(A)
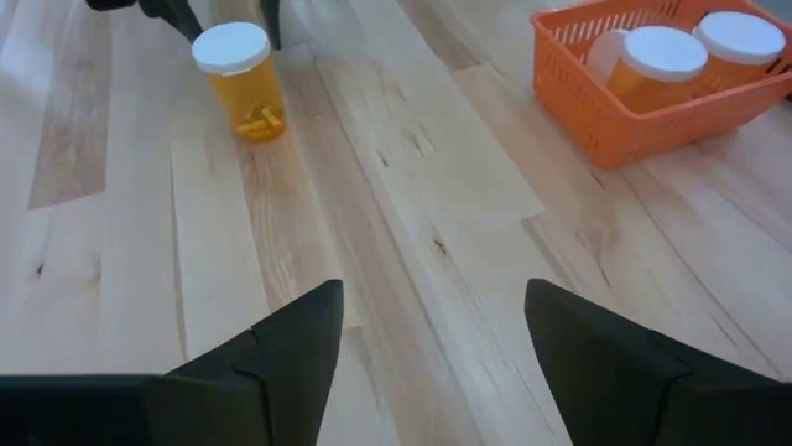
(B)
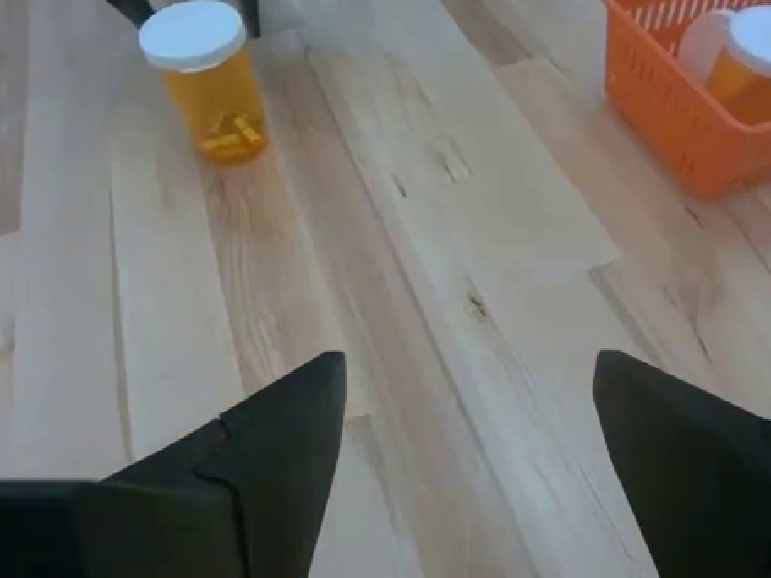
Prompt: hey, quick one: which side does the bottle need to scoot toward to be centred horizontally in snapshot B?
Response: right

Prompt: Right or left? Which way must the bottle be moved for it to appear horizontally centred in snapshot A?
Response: right

